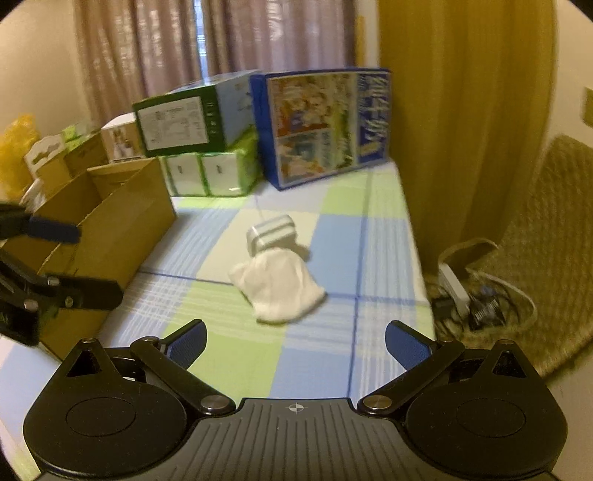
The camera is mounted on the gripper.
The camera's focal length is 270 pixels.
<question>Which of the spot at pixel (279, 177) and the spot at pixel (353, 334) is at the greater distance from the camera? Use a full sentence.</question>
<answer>Between the spot at pixel (279, 177) and the spot at pixel (353, 334), the object deeper in the scene is the spot at pixel (279, 177).</answer>
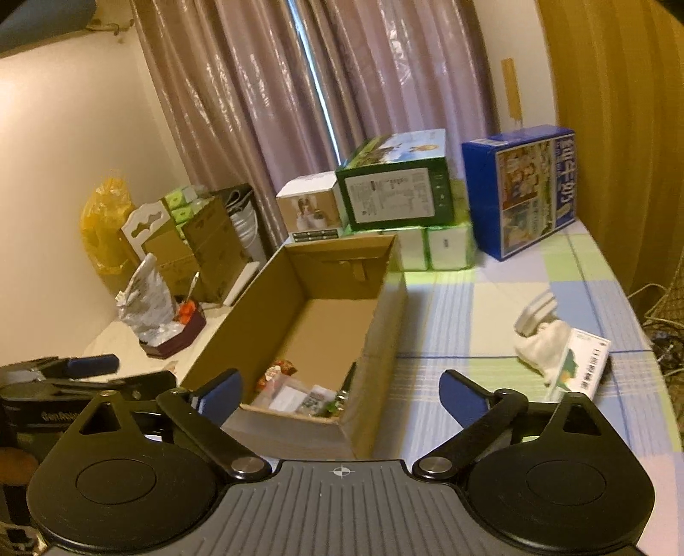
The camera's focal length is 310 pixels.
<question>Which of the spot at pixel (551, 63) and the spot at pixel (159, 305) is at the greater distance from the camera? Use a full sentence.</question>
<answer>Between the spot at pixel (551, 63) and the spot at pixel (159, 305), the object deeper in the scene is the spot at pixel (159, 305).</answer>
